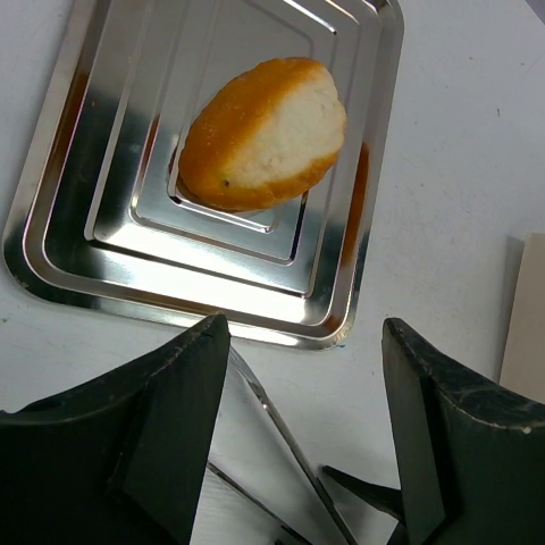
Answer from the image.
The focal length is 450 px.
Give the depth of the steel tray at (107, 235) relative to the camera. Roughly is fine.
30 centimetres

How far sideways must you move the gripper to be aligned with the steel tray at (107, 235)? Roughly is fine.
14 centimetres left

